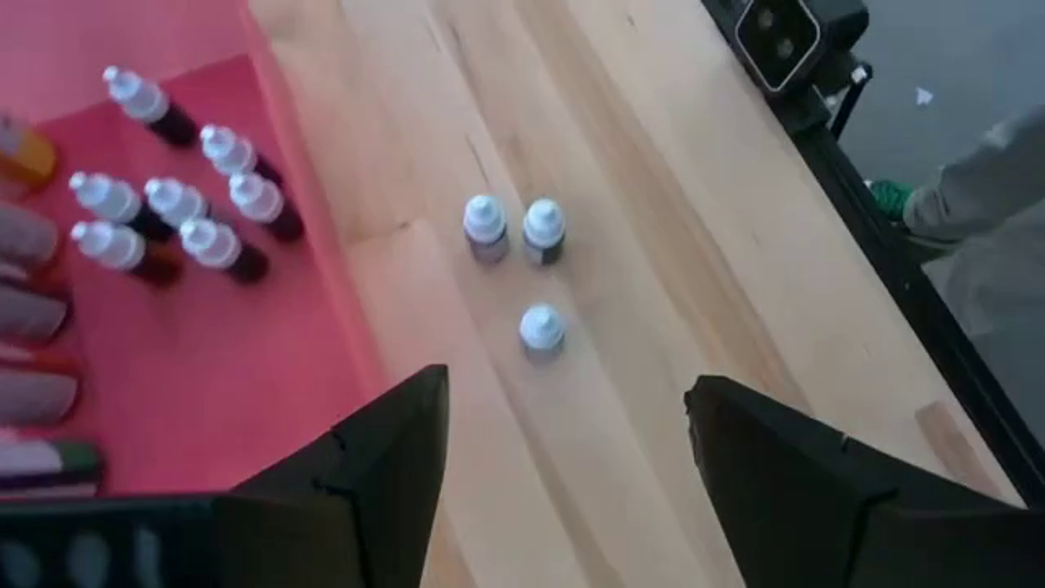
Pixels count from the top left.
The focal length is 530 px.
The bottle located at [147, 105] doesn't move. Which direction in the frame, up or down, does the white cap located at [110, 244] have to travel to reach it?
Up.
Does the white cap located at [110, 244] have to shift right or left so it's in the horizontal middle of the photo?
Right.
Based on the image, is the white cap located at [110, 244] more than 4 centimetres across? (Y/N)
N.
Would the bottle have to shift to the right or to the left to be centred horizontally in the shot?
Right.
